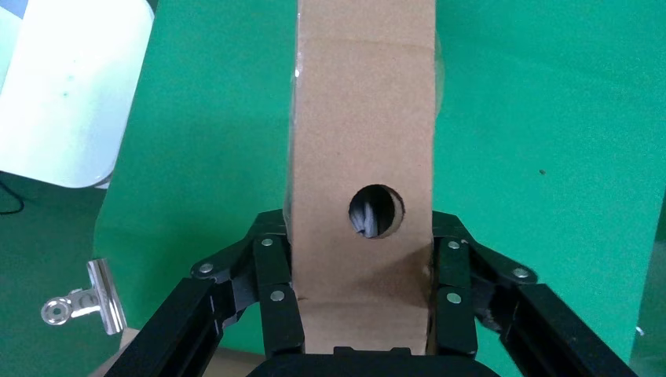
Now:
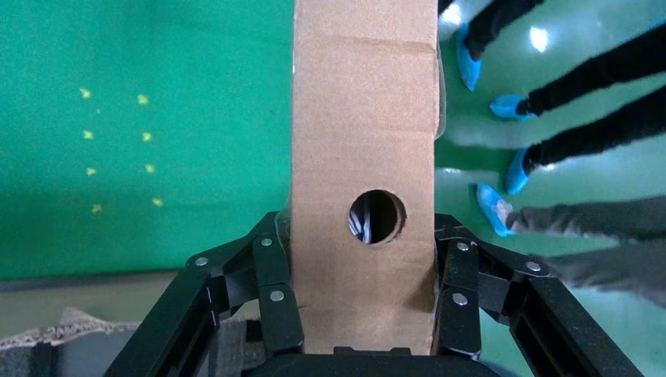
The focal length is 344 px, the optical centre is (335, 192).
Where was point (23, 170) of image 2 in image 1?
[218, 196]
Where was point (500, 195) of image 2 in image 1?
out of view
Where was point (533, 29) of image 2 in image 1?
out of view
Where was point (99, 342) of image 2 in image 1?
out of view
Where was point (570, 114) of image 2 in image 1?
out of view
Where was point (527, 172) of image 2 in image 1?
out of view
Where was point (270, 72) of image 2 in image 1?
[547, 107]
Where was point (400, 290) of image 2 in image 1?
moved
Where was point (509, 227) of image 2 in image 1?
out of view
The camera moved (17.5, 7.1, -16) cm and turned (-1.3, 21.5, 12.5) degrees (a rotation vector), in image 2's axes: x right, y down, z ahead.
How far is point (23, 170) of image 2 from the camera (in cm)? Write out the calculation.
Match in image 1: (218, 196)
Lens distortion: small
With the camera's turn undone = (218, 196) rotated by (1.3, -21.5, -12.5) degrees = (49, 236)
Shift in y = 236 - 170 = 66 px
Pixels from centre = 236 - 192 = 44 px
Depth = (focal length * move down - pixels from centre * move ahead) / shift = (344 * 7.1 - 44 * (-16)) / 66 = (2442.4 - (-704)) / 66 = 3146.4 / 66 = 47.7 cm
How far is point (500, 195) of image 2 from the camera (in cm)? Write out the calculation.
Match in image 1: out of view, so can't triangulate
Depth by eye ~ 149.6 cm
